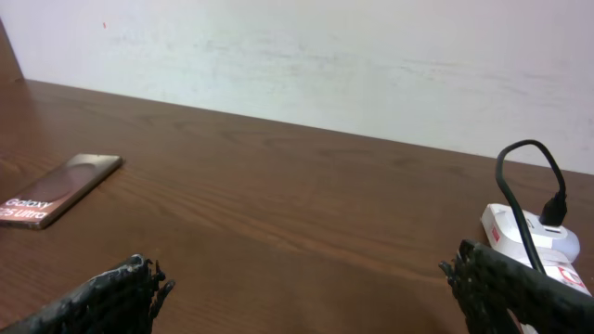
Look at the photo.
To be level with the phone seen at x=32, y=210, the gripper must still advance 0.22 m.
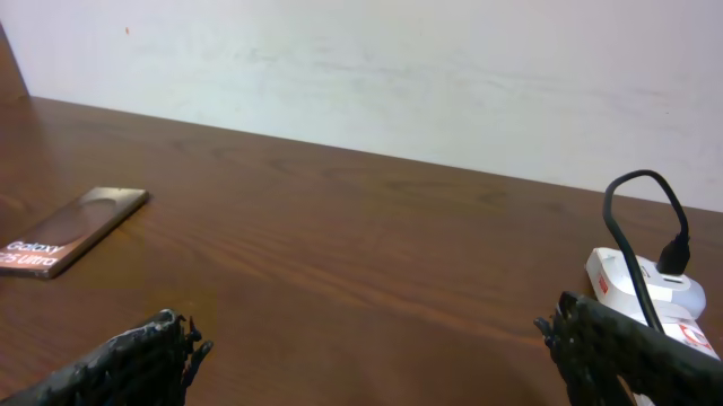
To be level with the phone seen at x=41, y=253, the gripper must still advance 0.23 m.
